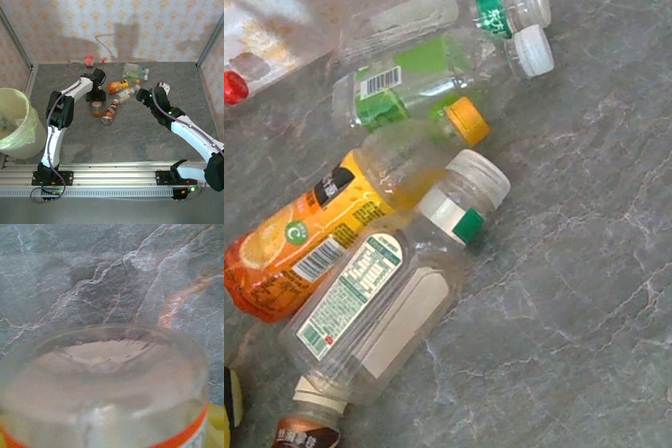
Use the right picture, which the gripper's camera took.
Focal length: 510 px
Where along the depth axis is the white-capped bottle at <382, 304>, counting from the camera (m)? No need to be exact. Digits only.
0.28
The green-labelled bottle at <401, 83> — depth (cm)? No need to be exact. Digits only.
35
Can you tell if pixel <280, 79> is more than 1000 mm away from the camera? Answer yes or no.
No
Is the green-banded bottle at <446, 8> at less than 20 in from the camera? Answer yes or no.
Yes
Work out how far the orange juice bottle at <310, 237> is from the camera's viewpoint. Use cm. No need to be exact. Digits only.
33
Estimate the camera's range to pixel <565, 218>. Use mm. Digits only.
312
